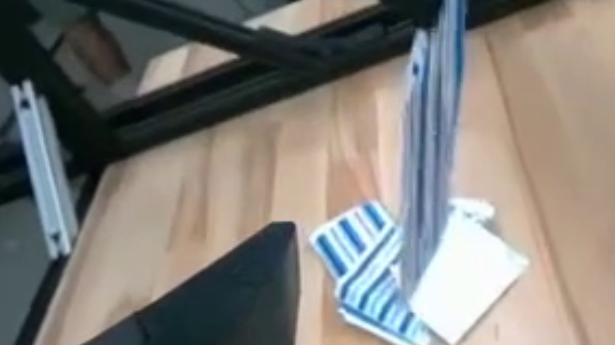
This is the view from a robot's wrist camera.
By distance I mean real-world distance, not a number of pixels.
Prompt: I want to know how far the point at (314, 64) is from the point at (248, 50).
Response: Approximately 2.2in.

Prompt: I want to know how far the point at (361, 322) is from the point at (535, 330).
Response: Approximately 4.0in.

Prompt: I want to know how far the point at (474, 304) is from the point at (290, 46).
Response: Approximately 12.6in.

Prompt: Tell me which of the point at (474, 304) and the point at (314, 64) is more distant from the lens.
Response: The point at (314, 64).

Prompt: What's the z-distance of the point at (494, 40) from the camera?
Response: Approximately 21.9in.

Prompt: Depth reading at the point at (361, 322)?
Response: Approximately 16.1in.

